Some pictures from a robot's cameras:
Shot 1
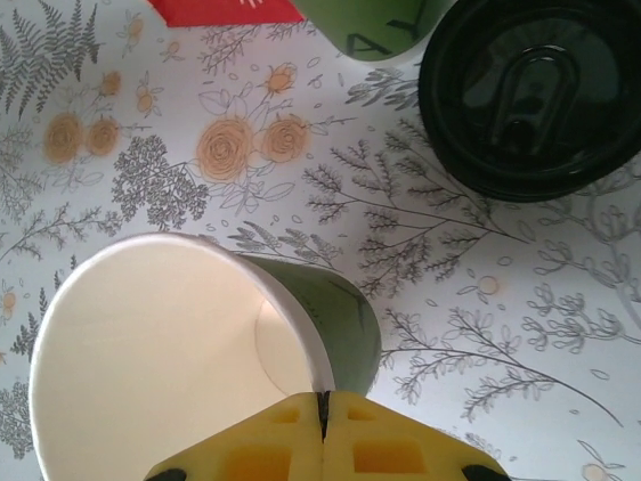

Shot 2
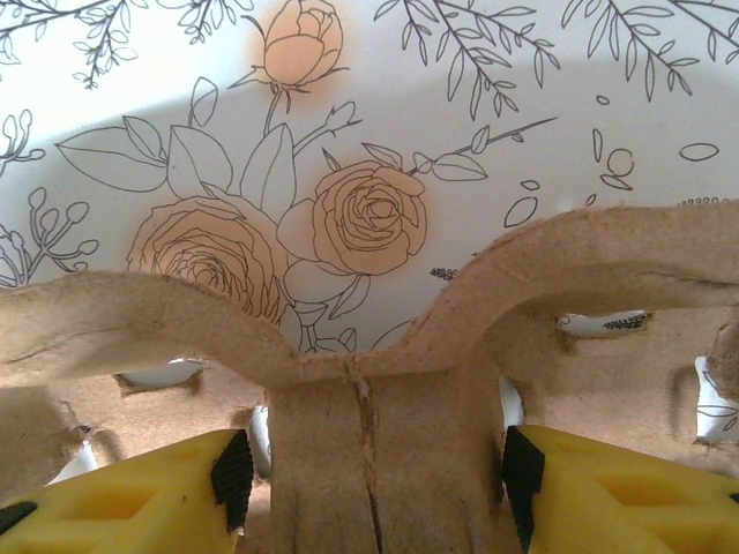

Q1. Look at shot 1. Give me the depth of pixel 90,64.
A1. Roughly 33.3cm

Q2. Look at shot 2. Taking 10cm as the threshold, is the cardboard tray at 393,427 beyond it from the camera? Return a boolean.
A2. False

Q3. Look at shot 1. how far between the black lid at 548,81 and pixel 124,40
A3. Roughly 28.5cm

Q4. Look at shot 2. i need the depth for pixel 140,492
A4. Roughly 6.9cm

